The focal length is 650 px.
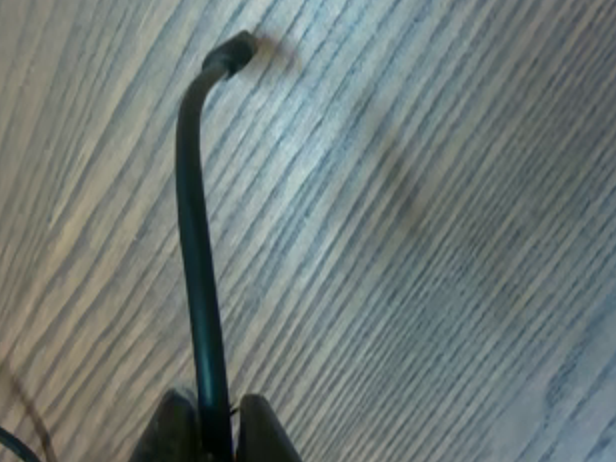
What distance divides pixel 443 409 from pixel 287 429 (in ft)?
0.172

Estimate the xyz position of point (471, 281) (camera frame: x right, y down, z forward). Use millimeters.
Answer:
(48, 15, 203)

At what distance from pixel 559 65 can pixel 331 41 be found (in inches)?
2.48

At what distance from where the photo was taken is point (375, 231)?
204 millimetres

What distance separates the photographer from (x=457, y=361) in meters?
0.210

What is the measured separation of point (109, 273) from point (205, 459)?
0.524ft

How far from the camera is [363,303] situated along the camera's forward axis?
211mm

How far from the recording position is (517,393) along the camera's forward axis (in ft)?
0.685

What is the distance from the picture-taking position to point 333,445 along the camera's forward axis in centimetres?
22.5

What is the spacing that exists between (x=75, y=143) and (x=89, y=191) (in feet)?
0.057

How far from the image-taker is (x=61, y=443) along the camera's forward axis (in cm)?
24.8

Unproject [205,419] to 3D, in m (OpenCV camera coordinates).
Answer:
(-0.013, 0.024, 0.084)

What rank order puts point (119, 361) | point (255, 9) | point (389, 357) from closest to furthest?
1. point (255, 9)
2. point (389, 357)
3. point (119, 361)

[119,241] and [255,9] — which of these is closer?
[255,9]

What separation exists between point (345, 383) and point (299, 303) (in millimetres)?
30

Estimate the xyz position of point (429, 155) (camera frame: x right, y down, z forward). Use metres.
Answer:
(0.035, -0.023, 0.196)

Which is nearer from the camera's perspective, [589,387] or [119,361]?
[589,387]

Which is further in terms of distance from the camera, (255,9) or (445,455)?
(445,455)

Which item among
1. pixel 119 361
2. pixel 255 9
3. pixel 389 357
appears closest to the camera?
pixel 255 9

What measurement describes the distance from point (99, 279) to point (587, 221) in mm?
158

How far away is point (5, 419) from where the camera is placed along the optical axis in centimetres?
25.1

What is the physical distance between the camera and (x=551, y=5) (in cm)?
17.9

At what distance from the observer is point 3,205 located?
0.227m
